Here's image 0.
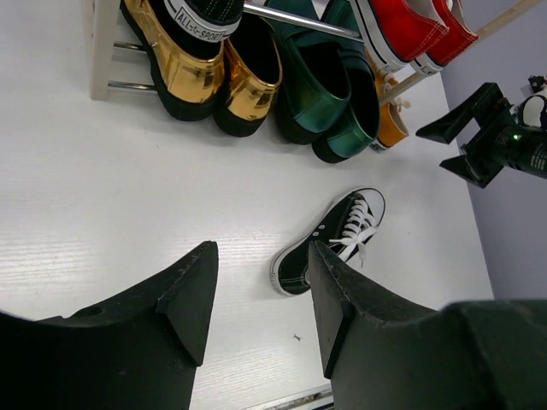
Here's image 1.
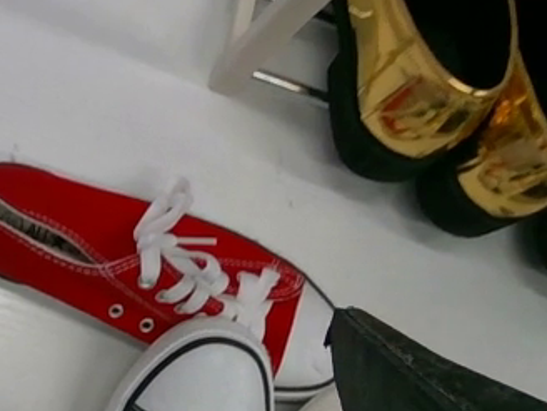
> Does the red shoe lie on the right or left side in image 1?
Left.
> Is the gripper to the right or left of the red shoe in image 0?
Left.
